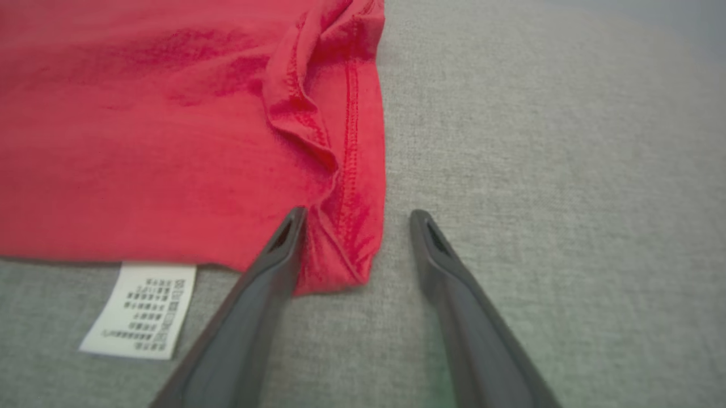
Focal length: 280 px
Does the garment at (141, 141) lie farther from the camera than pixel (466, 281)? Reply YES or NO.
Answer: YES
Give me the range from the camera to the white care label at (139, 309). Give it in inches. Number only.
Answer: 3.2
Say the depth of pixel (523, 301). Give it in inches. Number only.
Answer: 3.4
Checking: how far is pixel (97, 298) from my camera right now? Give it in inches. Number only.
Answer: 3.3
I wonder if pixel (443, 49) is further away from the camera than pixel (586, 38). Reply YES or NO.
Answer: NO
